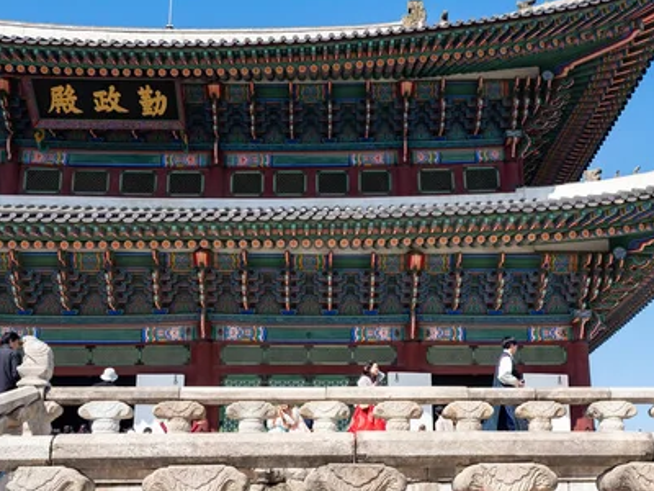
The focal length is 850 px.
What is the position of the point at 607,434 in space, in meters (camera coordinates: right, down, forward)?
(1.85, 1.24, 5.45)

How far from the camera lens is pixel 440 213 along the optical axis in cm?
1554

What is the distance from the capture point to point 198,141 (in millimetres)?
19182

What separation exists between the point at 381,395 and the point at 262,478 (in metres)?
2.85

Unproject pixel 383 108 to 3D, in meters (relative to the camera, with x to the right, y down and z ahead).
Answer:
(1.25, -3.02, 18.75)

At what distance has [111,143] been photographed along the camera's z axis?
19298 millimetres

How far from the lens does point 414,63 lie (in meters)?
17.5

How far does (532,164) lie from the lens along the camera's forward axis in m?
21.8

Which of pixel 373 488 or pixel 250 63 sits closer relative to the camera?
pixel 373 488

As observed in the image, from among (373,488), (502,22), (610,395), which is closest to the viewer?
(373,488)

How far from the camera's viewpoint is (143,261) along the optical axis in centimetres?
1715

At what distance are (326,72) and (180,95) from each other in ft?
10.5

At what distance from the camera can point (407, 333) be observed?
1735 cm

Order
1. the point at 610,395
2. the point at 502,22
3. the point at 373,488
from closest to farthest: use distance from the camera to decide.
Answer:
the point at 373,488
the point at 610,395
the point at 502,22

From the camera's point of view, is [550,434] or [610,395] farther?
[610,395]

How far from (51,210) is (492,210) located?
27.6 ft

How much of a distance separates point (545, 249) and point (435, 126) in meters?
4.07

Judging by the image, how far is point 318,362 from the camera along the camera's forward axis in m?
17.4

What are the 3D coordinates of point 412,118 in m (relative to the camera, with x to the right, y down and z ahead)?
(1.91, -2.82, 18.81)

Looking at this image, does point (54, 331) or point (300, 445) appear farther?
point (54, 331)

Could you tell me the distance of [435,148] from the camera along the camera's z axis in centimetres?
1895

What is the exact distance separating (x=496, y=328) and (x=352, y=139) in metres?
5.34

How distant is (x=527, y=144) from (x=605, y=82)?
7.29ft
